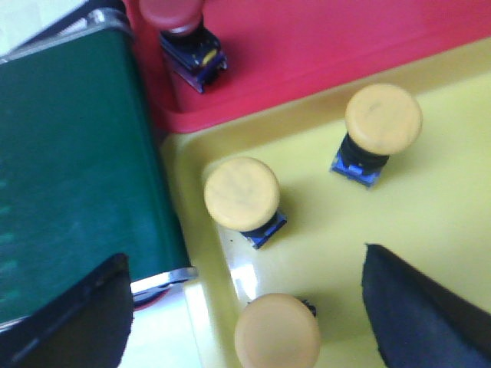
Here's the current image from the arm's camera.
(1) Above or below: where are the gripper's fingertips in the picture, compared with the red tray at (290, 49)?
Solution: Below
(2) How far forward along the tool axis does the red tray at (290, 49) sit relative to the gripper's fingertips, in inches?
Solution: 8.2 inches
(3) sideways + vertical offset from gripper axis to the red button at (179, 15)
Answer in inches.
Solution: 1.6 inches to the left and 3.1 inches up
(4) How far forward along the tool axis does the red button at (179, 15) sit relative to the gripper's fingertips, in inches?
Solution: 5.3 inches
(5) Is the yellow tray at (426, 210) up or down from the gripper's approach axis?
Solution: Down
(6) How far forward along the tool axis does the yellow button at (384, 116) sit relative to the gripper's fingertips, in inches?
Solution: 3.7 inches
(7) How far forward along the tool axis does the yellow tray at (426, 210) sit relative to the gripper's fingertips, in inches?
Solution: 5.1 inches
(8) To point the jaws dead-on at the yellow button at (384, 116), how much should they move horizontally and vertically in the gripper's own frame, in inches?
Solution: 2.7 inches to the right and 1.2 inches up
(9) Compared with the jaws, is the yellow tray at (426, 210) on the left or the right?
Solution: Right
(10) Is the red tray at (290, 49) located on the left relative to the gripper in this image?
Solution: Nope
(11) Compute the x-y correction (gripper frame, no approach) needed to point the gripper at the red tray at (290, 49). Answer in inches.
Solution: 1.2 inches to the right and 2.3 inches up
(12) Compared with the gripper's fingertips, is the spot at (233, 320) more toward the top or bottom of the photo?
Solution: Bottom
